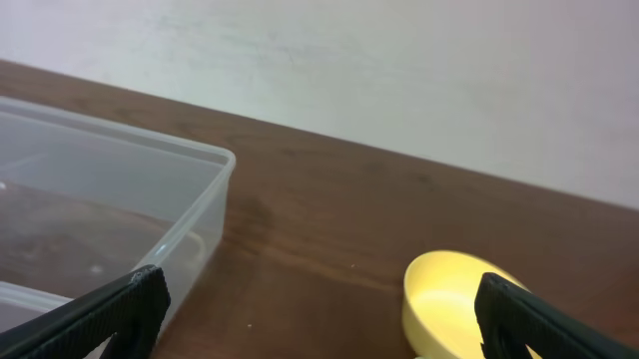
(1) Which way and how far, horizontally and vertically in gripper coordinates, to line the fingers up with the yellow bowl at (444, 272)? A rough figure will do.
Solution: Right: 0.12 metres, down: 0.14 metres
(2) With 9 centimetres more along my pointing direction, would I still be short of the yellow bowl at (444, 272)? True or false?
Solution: True
